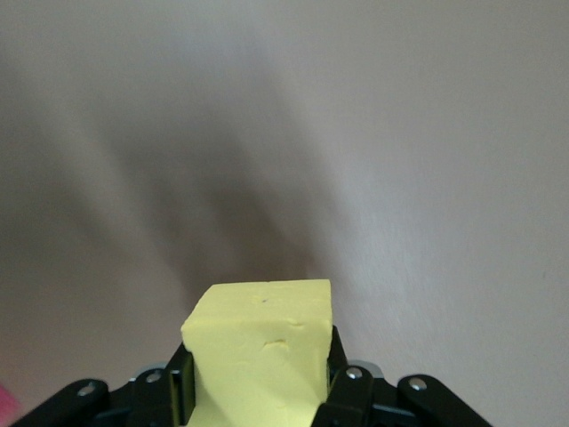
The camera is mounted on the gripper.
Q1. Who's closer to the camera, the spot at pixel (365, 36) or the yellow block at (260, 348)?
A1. yellow block at (260, 348)

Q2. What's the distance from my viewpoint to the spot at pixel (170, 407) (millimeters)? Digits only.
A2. 94

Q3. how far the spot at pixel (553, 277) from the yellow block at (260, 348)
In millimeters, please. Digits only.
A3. 192

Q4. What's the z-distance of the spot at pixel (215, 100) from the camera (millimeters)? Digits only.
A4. 216

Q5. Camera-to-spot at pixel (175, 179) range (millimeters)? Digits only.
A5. 219

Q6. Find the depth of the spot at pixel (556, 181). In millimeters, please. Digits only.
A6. 208

